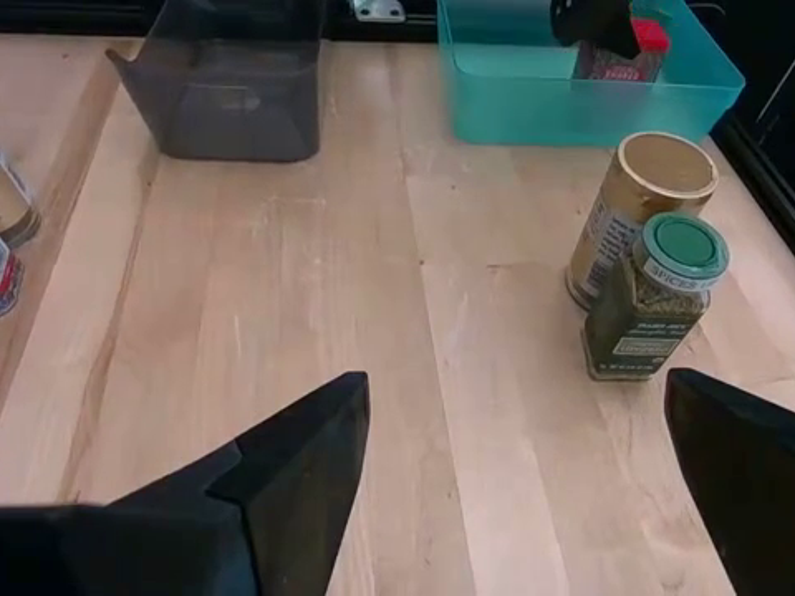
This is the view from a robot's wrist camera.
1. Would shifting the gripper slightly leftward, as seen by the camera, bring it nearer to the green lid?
no
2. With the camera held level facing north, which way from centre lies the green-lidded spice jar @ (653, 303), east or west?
east
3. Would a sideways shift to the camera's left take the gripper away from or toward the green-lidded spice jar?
away from
